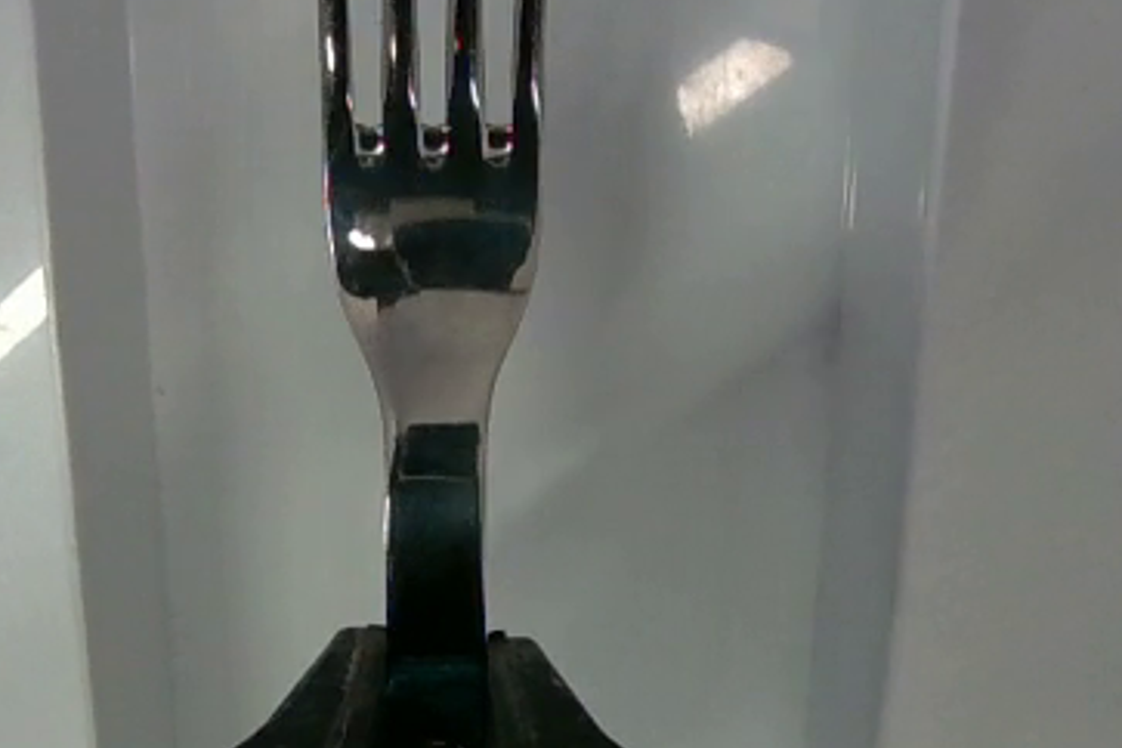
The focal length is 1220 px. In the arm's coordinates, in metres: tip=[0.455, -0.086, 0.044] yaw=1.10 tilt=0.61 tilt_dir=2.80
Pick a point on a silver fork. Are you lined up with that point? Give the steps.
Silver fork: pixel (428, 199)
Where the gripper would land, going straight down: (434, 659)
Offset right in the image ~ 0.000 m
Offset up in the image ~ 0.055 m
Image right, in the arm's axes = (cos(yaw), sin(yaw)) = (cos(1.10), sin(1.10)) = (0.454, 0.891)
Image up, in the arm's axes = (-sin(yaw), cos(yaw)) = (-0.891, 0.454)
Move = offset right * image right + offset up * image up = 0.000 * (0.454, 0.891) + 0.055 * (-0.891, 0.454) = (-0.049, 0.025) m
New position = tip + move = (0.455, -0.086) + (-0.049, 0.025) = (0.406, -0.061) m
Distance to move = sqrt((-0.049)**2 + 0.025**2) = 0.055 m
Lined up (within 0.02 m)? 0.055 >= 0.02, so no
